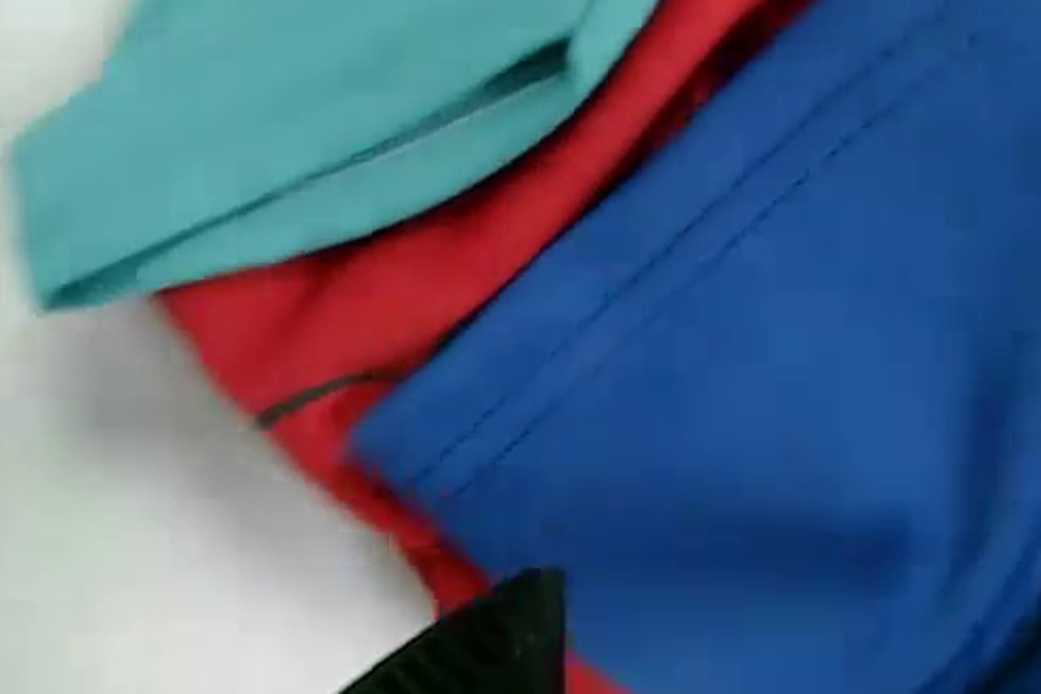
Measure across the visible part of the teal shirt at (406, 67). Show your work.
Physical size ≈ 13.4 cm
Endpoints: (13, 157), (645, 14)
Size in pixels = √((645 - 13)² + (157 - 14)²) = 648 px
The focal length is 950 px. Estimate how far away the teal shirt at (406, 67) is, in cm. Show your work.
Distance from the camera = focal length × physical size / size in pixels = 950 × 13.4 / 648 = 19.6 cm
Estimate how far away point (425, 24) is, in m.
0.198
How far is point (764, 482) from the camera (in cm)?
19.3
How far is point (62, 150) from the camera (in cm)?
19.6
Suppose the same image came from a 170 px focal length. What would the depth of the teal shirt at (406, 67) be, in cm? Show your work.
Distance from the camera = focal length × physical size / size in pixels = 170 × 13.4 / 648 = 3.5 cm
